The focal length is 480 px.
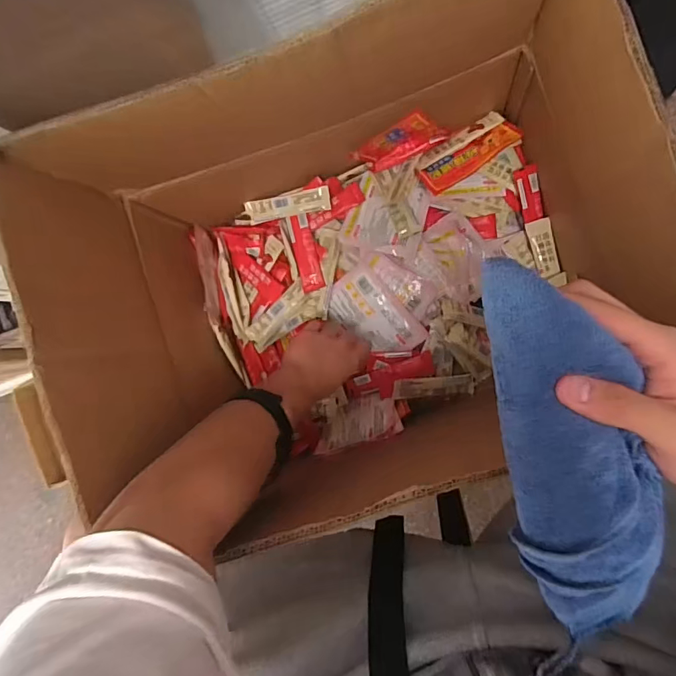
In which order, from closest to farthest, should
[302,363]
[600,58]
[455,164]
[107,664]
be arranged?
[107,664] → [600,58] → [302,363] → [455,164]

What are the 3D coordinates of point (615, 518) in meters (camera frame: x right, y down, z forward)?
(0.146, 0.094, 0.242)

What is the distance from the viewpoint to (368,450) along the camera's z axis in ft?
2.101

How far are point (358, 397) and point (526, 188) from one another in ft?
1.275

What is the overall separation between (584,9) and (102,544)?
509mm

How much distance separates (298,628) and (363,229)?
0.494 meters

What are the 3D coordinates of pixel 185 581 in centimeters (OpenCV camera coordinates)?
(-8.7, 14.1, 29.6)

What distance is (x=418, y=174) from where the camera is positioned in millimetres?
670

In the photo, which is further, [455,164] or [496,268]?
[455,164]

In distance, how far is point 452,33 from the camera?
0.453 m

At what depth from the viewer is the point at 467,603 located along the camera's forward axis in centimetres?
43.2

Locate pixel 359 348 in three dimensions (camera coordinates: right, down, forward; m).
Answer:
(0.032, 0.013, 0.646)

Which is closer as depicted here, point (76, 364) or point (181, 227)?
point (76, 364)

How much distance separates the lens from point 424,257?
2.231 feet

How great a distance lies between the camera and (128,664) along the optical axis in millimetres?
245

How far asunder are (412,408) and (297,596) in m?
0.300

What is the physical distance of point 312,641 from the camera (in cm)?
43.2

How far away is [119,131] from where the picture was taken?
434 millimetres

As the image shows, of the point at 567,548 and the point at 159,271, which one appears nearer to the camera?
the point at 567,548

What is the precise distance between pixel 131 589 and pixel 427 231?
0.542 meters

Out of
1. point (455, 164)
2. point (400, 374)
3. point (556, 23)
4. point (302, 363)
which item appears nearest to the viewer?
point (556, 23)

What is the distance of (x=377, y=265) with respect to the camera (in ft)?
2.292

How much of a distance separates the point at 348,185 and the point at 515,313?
1.673 feet
